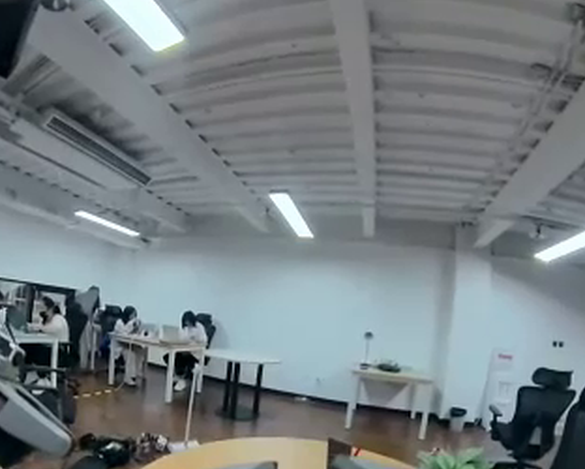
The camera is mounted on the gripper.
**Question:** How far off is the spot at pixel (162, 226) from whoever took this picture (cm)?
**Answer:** 566.1

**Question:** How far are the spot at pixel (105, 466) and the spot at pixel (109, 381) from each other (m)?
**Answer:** 2.586

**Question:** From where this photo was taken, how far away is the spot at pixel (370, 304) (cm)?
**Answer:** 413.4

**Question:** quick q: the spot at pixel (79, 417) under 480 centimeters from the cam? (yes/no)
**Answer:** Yes

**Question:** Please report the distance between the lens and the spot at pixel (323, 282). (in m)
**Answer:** 4.452

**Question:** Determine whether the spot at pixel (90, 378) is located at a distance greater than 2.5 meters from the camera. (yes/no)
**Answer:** Yes

